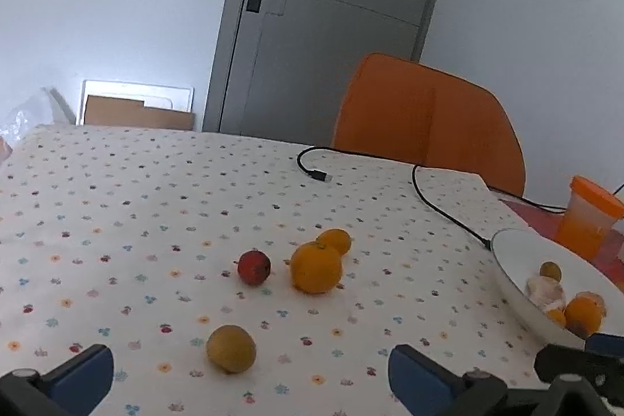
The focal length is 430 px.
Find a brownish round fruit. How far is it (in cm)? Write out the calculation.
Pixel: (230, 346)
Opposite edges: (211, 334), (254, 363)
Apparent span = √((254 − 211)² + (363 − 334)²) = 52 px
Physical span ≈ 2.9 cm
Distance = focal length × physical span ÷ apparent span = 430 × 2.9 ÷ 52 = 24.0 cm
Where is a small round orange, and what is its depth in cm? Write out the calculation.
Pixel: (315, 266)
Opposite edges: (312, 242), (320, 293)
Apparent span = √((320 − 312)² + (293 − 242)²) = 52 px
Physical span ≈ 3.7 cm
Distance = focal length × physical span ÷ apparent span = 430 × 3.7 ÷ 52 = 30.6 cm
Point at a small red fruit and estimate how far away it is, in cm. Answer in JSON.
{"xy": [252, 264], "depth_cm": 29.9}
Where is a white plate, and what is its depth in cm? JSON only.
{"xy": [519, 251], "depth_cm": 40.2}
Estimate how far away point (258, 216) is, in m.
0.396
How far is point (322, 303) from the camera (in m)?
0.305
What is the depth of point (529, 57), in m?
1.057
